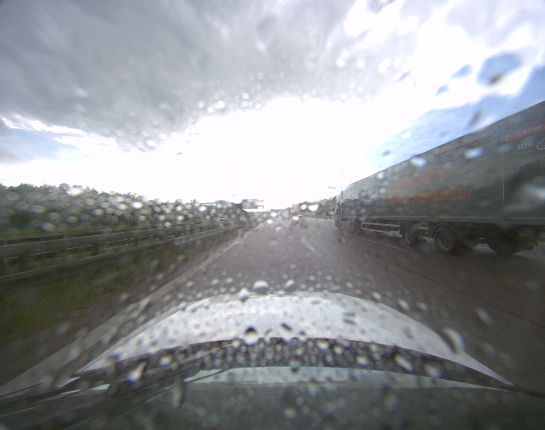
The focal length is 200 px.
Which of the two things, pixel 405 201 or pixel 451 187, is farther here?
pixel 405 201

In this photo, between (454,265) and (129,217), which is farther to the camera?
(129,217)

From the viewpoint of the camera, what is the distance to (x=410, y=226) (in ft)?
30.1

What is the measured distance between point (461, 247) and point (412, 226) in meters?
2.42

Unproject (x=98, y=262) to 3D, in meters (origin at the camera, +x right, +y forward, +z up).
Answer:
(-3.80, 4.35, -1.04)

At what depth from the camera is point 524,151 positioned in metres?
5.02

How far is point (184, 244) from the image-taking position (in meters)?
9.21

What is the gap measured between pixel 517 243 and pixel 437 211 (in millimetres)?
2591

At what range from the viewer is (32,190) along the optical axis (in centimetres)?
5608

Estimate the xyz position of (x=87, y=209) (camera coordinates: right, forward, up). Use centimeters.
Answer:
(-4989, 5404, 105)

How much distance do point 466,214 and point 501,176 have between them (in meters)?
1.45

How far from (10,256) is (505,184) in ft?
34.0

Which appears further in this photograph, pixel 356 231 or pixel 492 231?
pixel 356 231

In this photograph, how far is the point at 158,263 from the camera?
5921 millimetres

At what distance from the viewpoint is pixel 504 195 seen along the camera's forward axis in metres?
5.45

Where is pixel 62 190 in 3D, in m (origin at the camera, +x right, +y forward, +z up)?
(-64.81, 61.83, 6.83)

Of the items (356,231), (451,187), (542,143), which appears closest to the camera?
(542,143)

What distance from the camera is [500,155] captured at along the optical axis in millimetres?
5538

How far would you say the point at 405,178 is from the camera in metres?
9.56

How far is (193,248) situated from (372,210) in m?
10.7

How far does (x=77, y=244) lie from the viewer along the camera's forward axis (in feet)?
13.4

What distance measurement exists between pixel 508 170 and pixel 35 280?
10268 millimetres

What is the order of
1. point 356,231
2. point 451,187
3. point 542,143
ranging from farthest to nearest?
point 356,231
point 451,187
point 542,143
